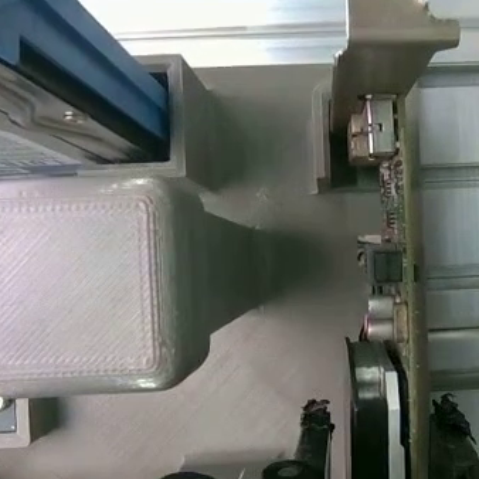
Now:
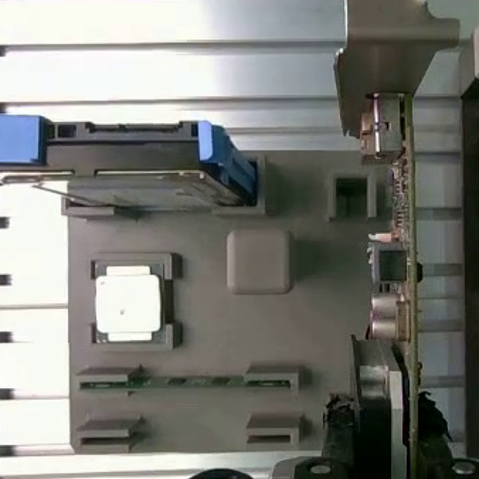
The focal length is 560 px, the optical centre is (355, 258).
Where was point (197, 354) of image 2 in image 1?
[83, 448]
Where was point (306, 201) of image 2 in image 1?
[277, 160]
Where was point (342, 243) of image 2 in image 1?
[342, 231]
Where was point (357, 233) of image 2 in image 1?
[375, 213]
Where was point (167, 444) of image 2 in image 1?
out of view
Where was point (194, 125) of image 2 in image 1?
out of view
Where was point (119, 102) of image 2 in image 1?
out of view
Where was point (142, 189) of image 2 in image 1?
out of view
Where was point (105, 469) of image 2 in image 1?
out of view
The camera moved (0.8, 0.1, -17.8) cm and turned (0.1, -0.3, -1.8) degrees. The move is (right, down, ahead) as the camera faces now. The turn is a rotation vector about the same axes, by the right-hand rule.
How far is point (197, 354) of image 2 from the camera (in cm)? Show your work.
In image 1: (83, 448)
Lens distortion: small
Corrected for the turn = (83, 448) rotated by (-0.1, 0.3, 1.8) degrees = (81, 440)
Shift in x = 81 - 197 = -116 px
Pixels from centre = 81 - 355 = -274 px
Depth = (focal length * move right - pixels from centre * move ahead) / shift = (560 * 0.8 - (-274) * (-17.8)) / (-116) = (448 - 4877.2) / (-116) = -4429.2 / (-116) = 38.2 cm
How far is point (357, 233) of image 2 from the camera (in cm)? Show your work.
In image 1: (375, 213)
Lens distortion: small
Corrected for the turn = (375, 213) rotated by (-0.1, 0.3, 1.8) degrees = (379, 215)
Shift in x = 379 - 357 = 22 px
Pixels from centre = 379 - 355 = 24 px
Depth = (focal length * move right - pixels from centre * move ahead) / shift = (560 * 0.8 - 24 * (-17.8)) / 22 = (448 - (-427.2)) / 22 = 875.2 / 22 = 39.8 cm
